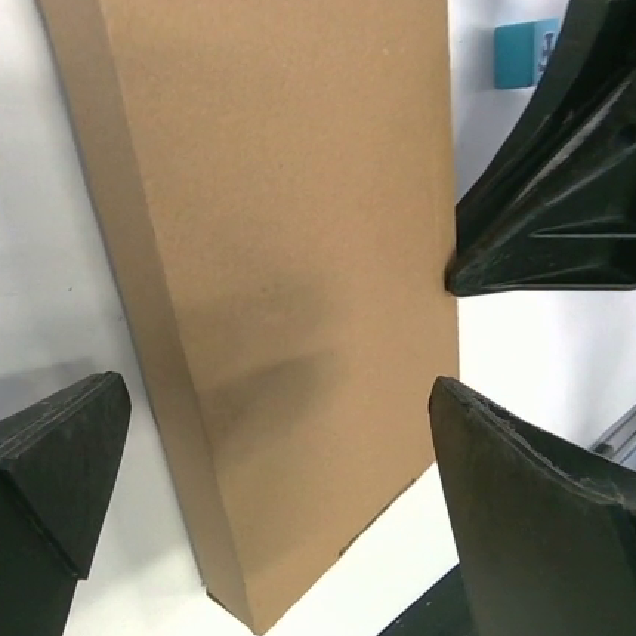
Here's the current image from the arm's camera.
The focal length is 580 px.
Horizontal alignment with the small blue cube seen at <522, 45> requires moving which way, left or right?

Right, I think.

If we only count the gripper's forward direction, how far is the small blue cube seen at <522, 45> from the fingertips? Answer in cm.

Approximately 19.6 cm.

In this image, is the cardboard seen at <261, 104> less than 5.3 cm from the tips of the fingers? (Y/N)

N

